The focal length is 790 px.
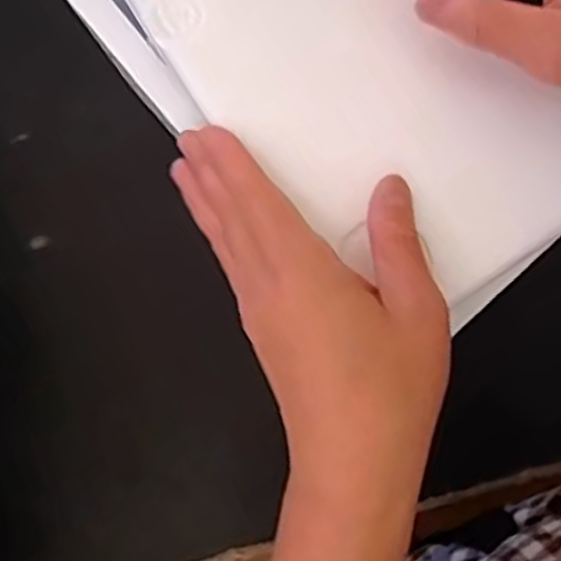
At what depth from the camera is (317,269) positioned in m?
0.297

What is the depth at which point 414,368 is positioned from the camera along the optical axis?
11.50 inches

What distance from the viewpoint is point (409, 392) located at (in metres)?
0.291

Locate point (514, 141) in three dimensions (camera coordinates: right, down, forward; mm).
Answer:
(108, -64, 351)

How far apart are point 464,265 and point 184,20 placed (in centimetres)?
16.4

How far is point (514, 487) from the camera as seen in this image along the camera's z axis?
501mm

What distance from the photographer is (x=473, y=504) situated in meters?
0.508

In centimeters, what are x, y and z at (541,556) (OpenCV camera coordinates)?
(11.7, 12.1, 36.2)

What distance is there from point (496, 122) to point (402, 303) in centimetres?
11.1

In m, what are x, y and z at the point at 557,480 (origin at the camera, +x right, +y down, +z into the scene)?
(0.172, 0.121, 0.493)

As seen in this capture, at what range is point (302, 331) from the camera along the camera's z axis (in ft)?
0.959

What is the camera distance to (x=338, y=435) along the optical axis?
0.290 m

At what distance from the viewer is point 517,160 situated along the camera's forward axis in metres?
0.351

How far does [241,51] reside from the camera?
0.342m
